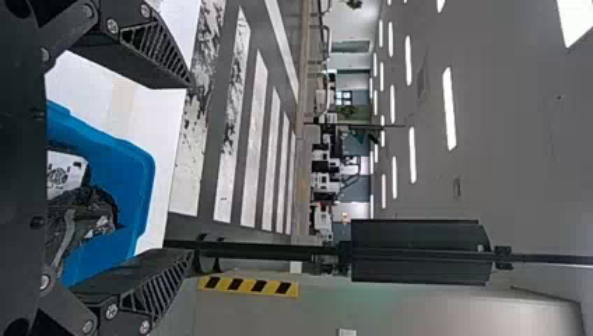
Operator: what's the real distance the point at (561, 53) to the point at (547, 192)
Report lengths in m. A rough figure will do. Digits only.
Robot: 1.0
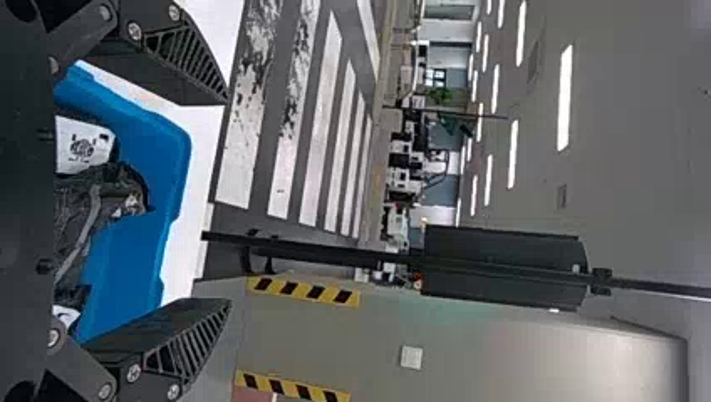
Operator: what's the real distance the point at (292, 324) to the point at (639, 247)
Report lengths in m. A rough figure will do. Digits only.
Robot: 2.5
